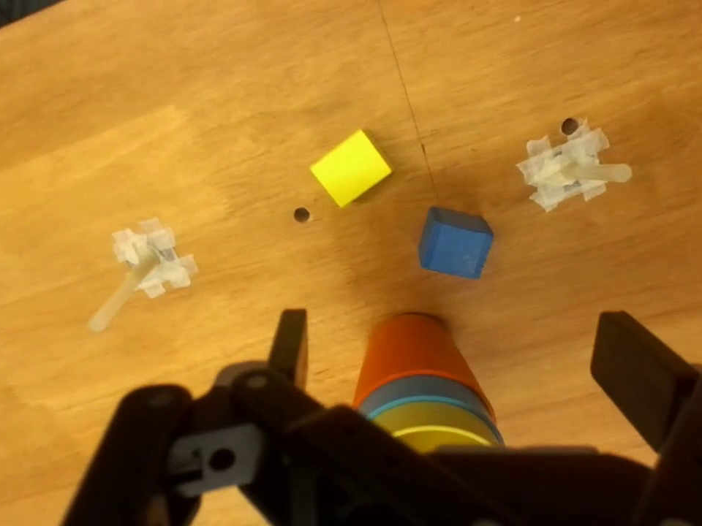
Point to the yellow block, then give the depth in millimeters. column 350, row 168, 286 mm
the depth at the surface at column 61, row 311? Around 356 mm.
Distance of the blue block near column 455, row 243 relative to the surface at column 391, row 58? Around 107 mm.
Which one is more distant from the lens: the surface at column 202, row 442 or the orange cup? The orange cup.
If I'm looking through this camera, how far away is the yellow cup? Around 220 mm.
